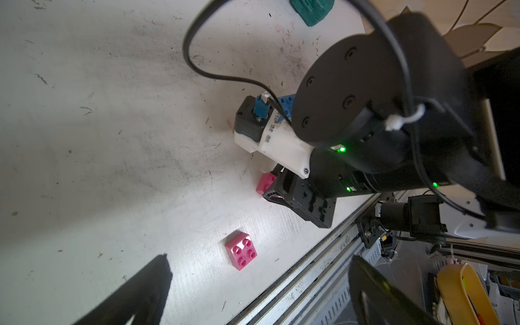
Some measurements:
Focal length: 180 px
How far should the end effector advance along its axis to be level with the pink brick located at [241, 249] (mm)?
102 mm
How far across, left or right, is the pink brick located at [241, 249] from the jaws (mm)?
Left: 23 mm
